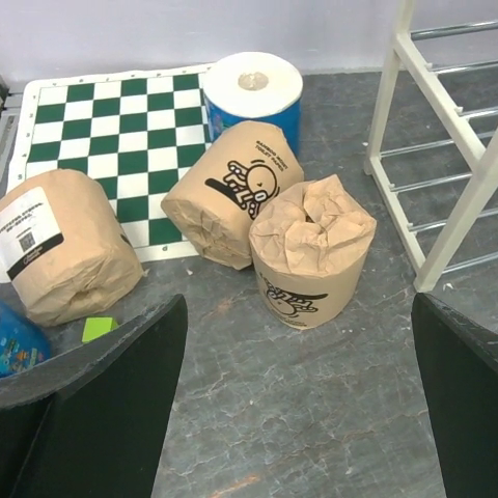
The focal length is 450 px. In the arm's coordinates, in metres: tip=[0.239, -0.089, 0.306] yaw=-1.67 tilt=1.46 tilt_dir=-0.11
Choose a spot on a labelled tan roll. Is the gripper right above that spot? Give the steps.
Labelled tan roll: pixel (248, 168)
Where the gripper would land: (293, 454)
Offset right in the image ≈ -0.046 m
Offset up in the image ≈ 0.238 m
Image right, in the arm's axes = (cos(yaw), sin(yaw)) = (cos(-1.67), sin(-1.67)) = (-0.099, -0.995)
Image up, in the arm's axes = (-sin(yaw), cos(yaw)) = (0.995, -0.099)
Move = offset right × image right + offset up × image up = -0.046 × (-0.099, -0.995) + 0.238 × (0.995, -0.099) = (0.241, 0.022) m
Goal = tip + move = (0.239, -0.089) + (0.241, 0.022) = (0.480, -0.067) m
Length of the move = √(0.241² + 0.022²) = 0.242 m
Lined up (within 0.02 m)? 0.242 ≥ 0.02, so no
